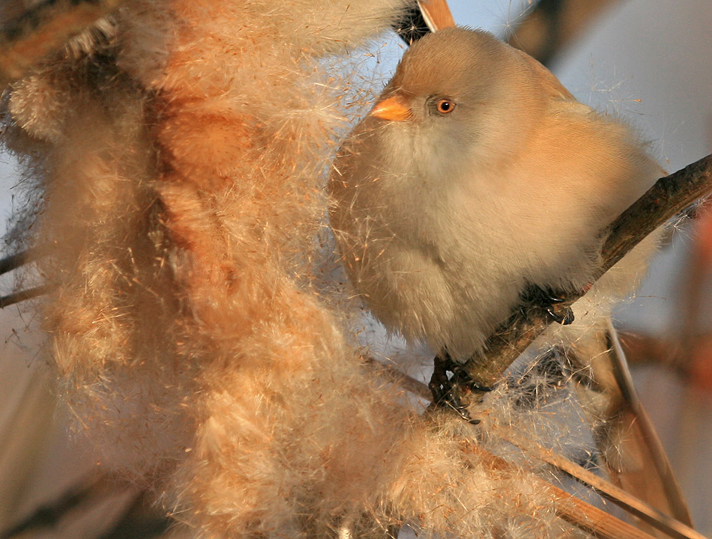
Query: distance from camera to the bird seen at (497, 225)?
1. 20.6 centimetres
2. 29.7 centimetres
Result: 1
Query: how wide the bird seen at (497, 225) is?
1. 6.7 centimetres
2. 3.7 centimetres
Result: 1
